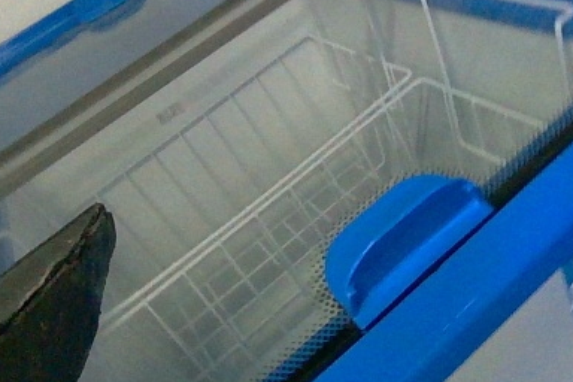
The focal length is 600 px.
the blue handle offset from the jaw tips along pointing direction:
0.113 metres
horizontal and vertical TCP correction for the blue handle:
0.039 metres to the right and 0.105 metres down
